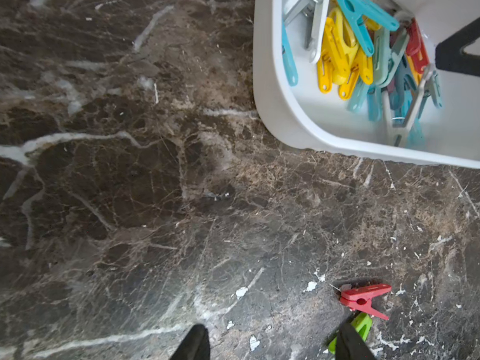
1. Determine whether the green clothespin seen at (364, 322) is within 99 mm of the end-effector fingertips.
Nope
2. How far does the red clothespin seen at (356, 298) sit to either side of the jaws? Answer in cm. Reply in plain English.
The side offset from the fingertips to the red clothespin seen at (356, 298) works out to 7.5 cm to the right.
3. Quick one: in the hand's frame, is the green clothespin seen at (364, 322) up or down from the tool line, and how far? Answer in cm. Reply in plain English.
The up/down offset of the green clothespin seen at (364, 322) from the tool axis, in the tool frame, is 11.7 cm down.
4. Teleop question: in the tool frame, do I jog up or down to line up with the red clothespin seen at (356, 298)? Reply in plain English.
In the end effector's frame, the vertical direction toward the red clothespin seen at (356, 298) is down.
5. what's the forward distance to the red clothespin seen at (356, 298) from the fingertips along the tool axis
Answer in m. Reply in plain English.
Along the gripper's pointing direction, the red clothespin seen at (356, 298) lies ahead of the fingertips by 0.102 m.
